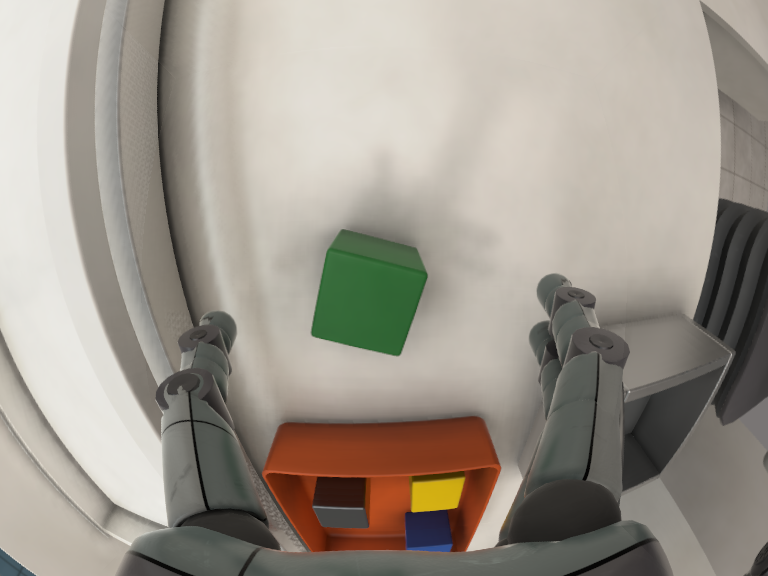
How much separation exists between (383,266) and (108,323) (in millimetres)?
120

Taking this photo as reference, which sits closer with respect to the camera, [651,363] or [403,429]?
[651,363]

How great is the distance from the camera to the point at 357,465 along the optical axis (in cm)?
17.4

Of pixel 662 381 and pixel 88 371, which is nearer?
pixel 662 381

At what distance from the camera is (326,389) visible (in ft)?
0.661

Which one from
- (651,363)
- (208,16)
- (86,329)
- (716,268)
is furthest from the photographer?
(716,268)

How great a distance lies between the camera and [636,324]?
179mm

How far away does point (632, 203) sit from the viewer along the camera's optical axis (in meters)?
0.152

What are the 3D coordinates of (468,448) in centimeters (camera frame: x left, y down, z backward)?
(-5.6, 10.6, -18.0)

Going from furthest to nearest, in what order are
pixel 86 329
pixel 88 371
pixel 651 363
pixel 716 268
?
pixel 716 268 → pixel 88 371 → pixel 651 363 → pixel 86 329

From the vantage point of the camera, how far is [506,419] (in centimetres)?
21.6

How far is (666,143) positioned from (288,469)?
0.340 metres

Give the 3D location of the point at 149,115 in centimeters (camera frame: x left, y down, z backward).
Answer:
(13.2, -9.7, -11.9)

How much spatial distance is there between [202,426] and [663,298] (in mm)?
296

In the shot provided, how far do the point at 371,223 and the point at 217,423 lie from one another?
0.401ft

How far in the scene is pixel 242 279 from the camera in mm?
171

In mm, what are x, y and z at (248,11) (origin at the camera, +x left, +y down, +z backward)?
(76, -154, -111)

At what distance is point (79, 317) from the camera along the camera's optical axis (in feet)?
0.280

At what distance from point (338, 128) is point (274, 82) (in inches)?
1.78

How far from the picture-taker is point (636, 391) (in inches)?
4.78

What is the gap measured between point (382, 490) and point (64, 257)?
0.293 m

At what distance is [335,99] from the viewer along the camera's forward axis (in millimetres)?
135

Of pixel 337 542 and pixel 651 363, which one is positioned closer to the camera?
pixel 651 363
